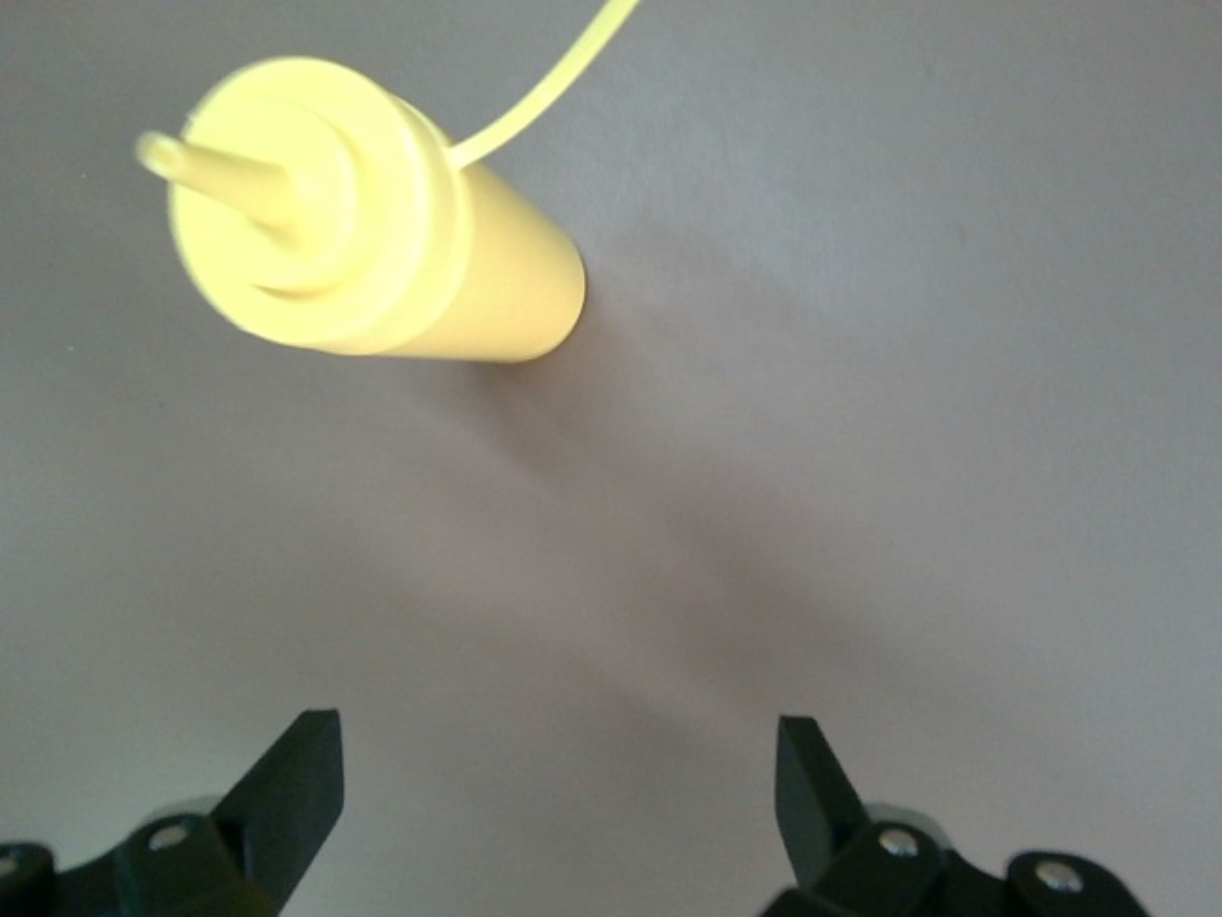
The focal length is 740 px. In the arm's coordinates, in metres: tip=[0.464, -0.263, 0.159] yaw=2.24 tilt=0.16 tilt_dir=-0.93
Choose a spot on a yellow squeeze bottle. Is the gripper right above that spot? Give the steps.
Yellow squeeze bottle: pixel (340, 230)
Where the gripper would land: (647, 557)
Offset right in the picture ≈ -0.042 m
Offset up in the picture ≈ 0.108 m
Picture right, in the arm's axes = (cos(yaw), sin(yaw)) = (cos(2.24), sin(2.24)) = (-0.620, 0.784)
Picture up, in the arm's axes = (-sin(yaw), cos(yaw)) = (-0.784, -0.620)
Move = offset right × picture right + offset up × picture up = -0.042 × (-0.620, 0.784) + 0.108 × (-0.784, -0.620) = (-0.059, -0.100) m
Goal = tip + move = (0.464, -0.263) + (-0.059, -0.100) = (0.405, -0.363) m
Length of the move = √((-0.059)² + (-0.100)²) = 0.116 m
Lined up (within 0.02 m)? 0.116 ≥ 0.02, so no
